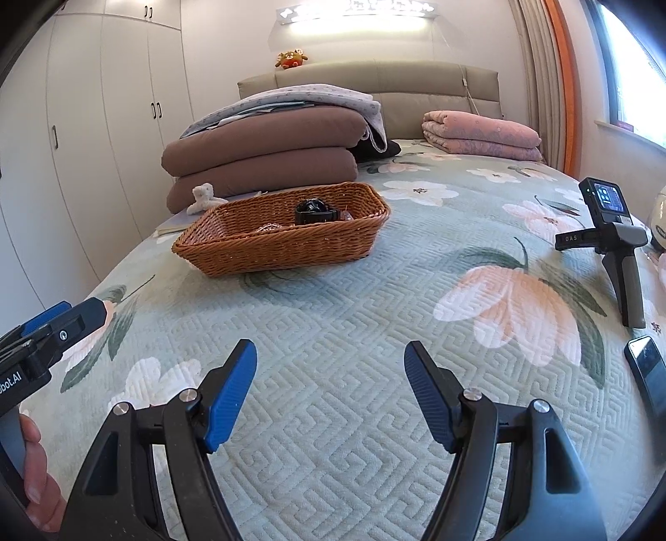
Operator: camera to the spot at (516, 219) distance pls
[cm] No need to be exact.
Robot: 39 centimeters
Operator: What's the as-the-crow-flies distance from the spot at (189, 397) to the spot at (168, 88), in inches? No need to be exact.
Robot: 86 inches
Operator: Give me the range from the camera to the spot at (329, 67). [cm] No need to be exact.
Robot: 127 centimeters
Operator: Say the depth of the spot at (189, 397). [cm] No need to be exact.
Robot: 7 centimeters
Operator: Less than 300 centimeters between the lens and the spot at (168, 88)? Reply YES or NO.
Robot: YES
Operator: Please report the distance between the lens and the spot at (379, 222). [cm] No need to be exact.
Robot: 28 centimeters
